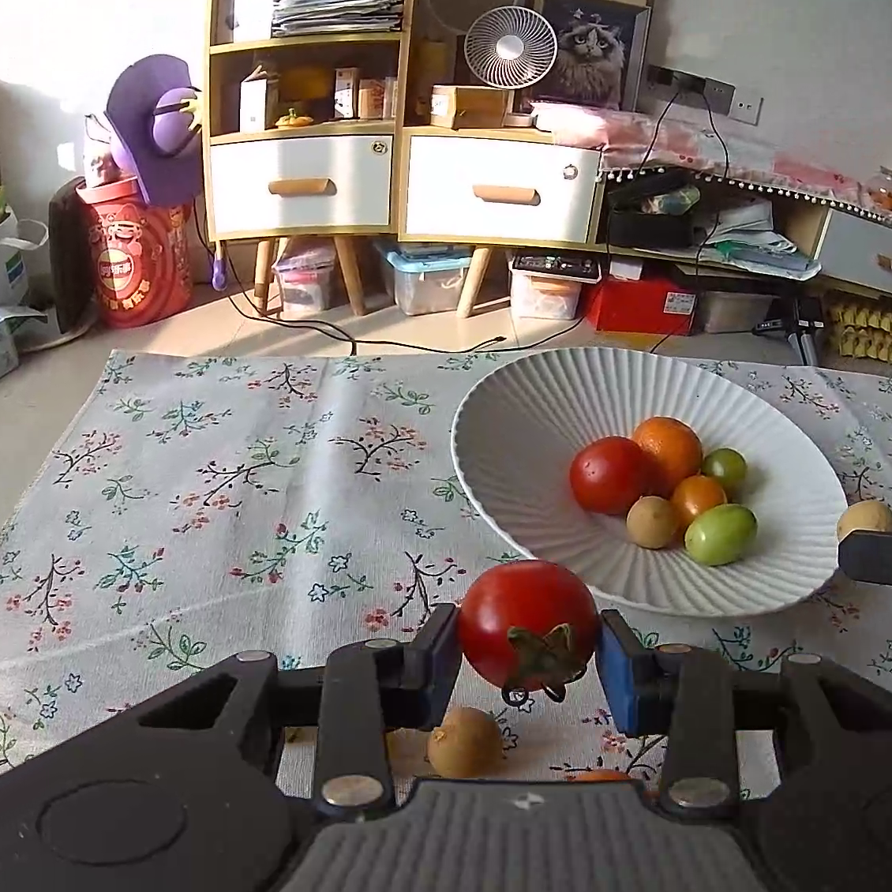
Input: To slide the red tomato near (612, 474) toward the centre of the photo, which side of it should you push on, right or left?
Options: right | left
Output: right
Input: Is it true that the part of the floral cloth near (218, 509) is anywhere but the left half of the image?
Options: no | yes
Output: no
